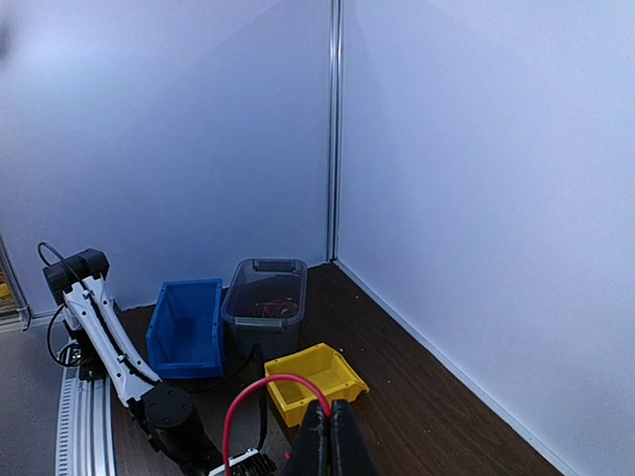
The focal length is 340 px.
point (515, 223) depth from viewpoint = 20.3 inches
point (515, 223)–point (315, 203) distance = 25.8 inches
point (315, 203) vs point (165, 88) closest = point (165, 88)
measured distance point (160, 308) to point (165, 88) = 20.8 inches
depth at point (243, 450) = 19.5 inches
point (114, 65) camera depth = 24.7 inches
